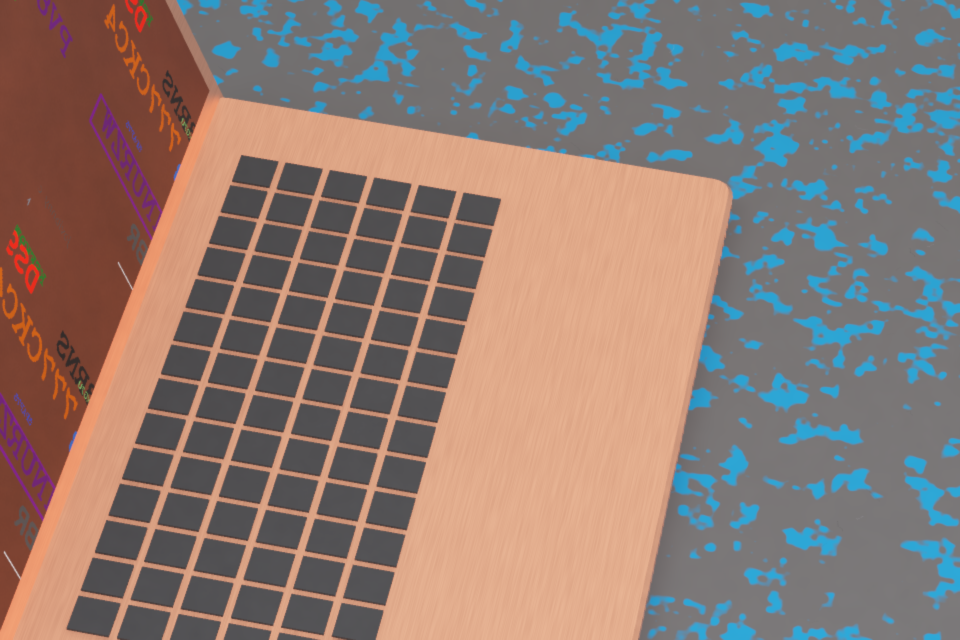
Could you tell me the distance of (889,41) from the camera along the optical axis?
4.999 feet

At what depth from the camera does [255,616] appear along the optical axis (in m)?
1.26

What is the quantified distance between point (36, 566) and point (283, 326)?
6.17 inches

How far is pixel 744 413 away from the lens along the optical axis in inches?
53.52

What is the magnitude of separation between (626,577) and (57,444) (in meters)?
0.22

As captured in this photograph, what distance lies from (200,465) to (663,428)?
181 millimetres

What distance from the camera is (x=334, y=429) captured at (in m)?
1.33

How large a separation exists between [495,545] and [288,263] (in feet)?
0.56

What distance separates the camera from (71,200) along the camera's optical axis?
4.341ft

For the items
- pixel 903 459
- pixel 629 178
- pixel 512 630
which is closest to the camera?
pixel 512 630

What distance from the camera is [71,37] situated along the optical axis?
4.387 feet

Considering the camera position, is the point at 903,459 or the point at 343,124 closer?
the point at 903,459

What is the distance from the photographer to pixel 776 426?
53.35 inches

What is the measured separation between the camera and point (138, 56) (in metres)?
1.39

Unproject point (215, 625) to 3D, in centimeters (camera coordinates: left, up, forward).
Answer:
(9.7, -11.2, 125.4)

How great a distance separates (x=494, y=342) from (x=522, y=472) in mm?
70

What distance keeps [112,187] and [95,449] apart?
11.1 centimetres

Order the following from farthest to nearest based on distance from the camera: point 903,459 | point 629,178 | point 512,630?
point 629,178 > point 903,459 > point 512,630

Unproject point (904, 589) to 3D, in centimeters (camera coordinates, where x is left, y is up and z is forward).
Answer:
(-16.1, -10.2, 129.8)

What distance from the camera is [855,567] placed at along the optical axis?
1305 mm

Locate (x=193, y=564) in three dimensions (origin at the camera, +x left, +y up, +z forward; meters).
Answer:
(0.107, -0.091, 1.276)

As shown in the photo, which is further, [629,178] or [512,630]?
[629,178]
